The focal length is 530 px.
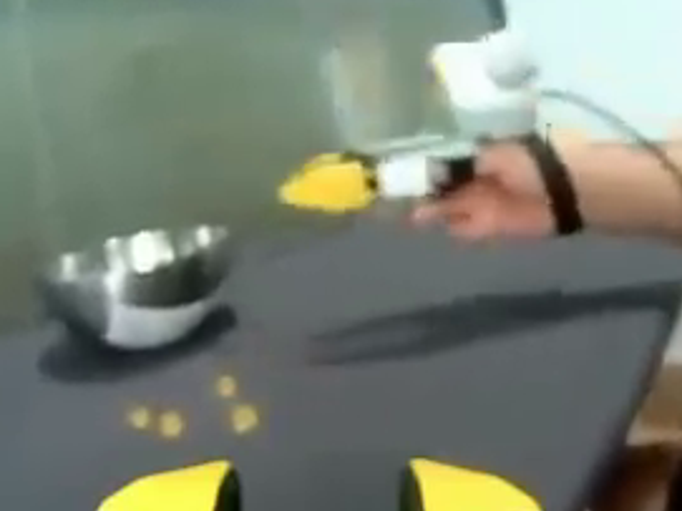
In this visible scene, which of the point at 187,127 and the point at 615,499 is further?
the point at 187,127

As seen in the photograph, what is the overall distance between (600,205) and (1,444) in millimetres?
465

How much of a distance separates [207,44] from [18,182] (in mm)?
413

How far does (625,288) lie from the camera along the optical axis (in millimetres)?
421

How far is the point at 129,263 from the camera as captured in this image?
1.771 ft

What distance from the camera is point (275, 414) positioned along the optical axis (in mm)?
329

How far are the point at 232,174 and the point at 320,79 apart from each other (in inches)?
11.77

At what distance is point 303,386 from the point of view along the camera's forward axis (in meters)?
0.366

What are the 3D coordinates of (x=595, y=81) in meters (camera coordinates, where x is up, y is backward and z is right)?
(0.513, -1.434, 0.783)

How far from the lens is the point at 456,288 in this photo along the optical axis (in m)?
0.516

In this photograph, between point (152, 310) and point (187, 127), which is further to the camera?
point (187, 127)

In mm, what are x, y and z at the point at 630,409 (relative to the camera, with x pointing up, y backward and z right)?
(-89, -261, 163)

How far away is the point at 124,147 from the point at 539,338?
0.678 metres

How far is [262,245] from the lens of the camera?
0.888 m

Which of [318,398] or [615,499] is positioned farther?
[615,499]

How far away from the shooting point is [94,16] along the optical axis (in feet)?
2.343

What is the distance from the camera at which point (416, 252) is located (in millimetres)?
678

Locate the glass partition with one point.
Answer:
[3,54]
